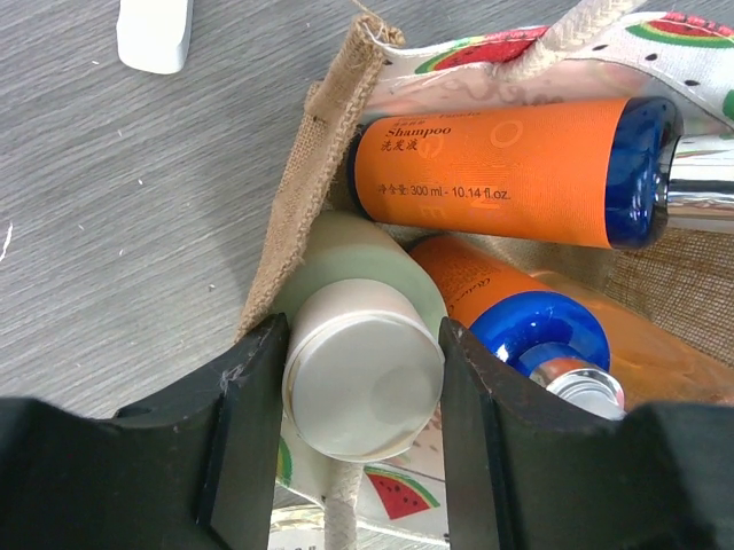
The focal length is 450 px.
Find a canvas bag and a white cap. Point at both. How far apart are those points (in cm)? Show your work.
Canvas bag: at (602, 52), depth ≈ 13.7 cm
White cap: at (154, 28), depth ≈ 21.1 cm
Difference across the image ≈ 18.1 cm
Depth difference = 21.1 - 13.7 = 7.4 cm
Straight-line distance = √(difference across the image² + depth difference²) = √(18.1² + 7.4²) = 19.6 cm
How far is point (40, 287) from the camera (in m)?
0.258
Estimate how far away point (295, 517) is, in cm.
30.8
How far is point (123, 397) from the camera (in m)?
0.281
